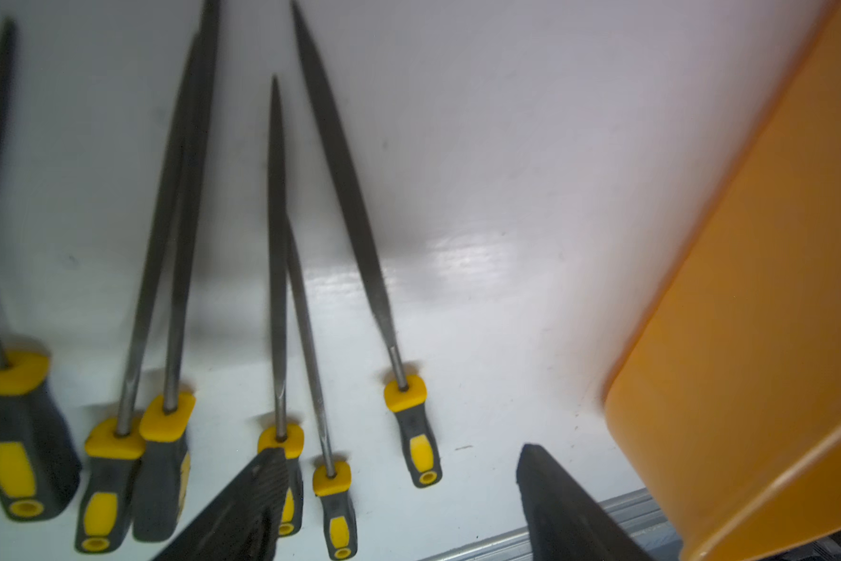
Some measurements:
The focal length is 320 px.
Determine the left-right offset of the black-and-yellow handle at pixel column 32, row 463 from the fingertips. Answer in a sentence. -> In the left-right direction, the black-and-yellow handle at pixel column 32, row 463 is displaced from the claw by 113 millimetres left.
